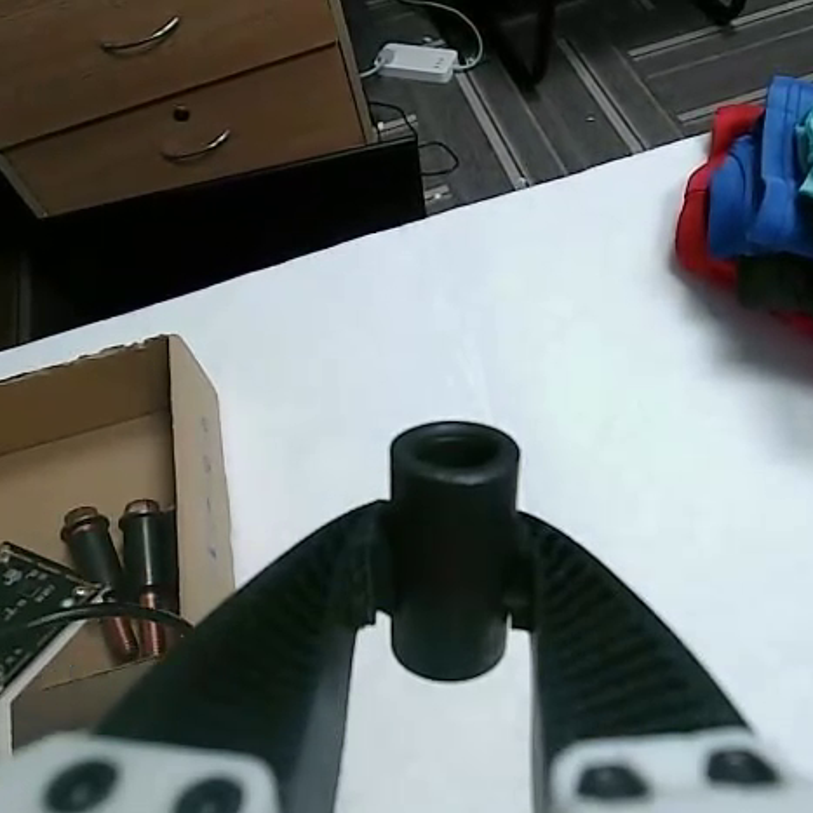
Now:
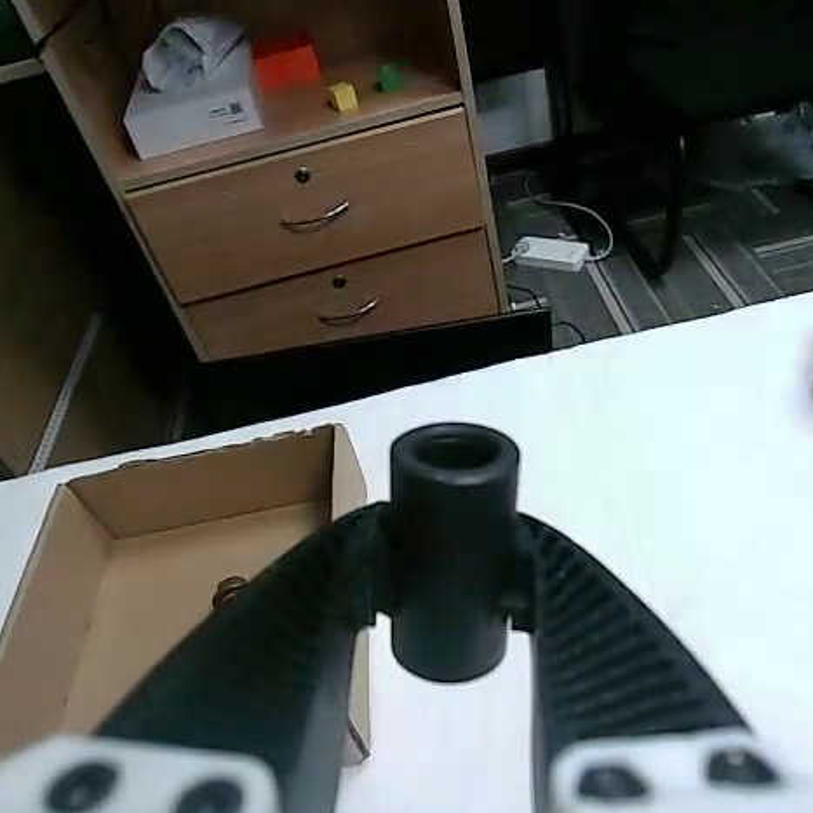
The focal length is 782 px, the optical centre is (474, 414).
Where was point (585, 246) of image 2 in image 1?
[454, 53]
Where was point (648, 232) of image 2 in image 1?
[520, 35]
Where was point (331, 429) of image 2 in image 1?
[165, 340]
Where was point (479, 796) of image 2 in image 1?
[352, 701]
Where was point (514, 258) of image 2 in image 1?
[377, 70]
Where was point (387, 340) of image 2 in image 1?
[241, 182]
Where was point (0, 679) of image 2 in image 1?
out of view
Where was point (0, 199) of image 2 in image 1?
out of view
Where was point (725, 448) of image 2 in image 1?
[581, 327]
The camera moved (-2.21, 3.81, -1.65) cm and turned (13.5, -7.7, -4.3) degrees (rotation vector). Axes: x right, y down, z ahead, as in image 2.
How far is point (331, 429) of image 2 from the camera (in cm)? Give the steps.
Match in image 1: (165, 340)
Lens distortion: small
Corrected for the turn = (165, 340) rotated by (-13.5, 7.7, 4.3) degrees = (280, 506)
Shift in y = 506 - 429 = 77 px
Pixels from centre = 506 - 414 = 92 px
Depth = (focal length * move down - pixels from centre * move ahead) / shift = (782 * 3.81 - 92 * (-1.65)) / 77 = (2979.42 - (-151.8)) / 77 = 3131.22 / 77 = 40.7 cm
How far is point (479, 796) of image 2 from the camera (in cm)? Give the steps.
Match in image 1: (352, 701)
Lens distortion: small
Corrected for the turn = (352, 701) rotated by (-13.5, 7.7, 4.3) degrees = (419, 921)
Shift in y = 921 - 796 = 125 px
Pixels from centre = 921 - 414 = 507 px
Depth = (focal length * move down - pixels from centre * move ahead) / shift = (782 * 3.81 - 507 * (-1.65)) / 125 = (2979.42 - (-836.55)) / 125 = 3815.97 / 125 = 30.5 cm
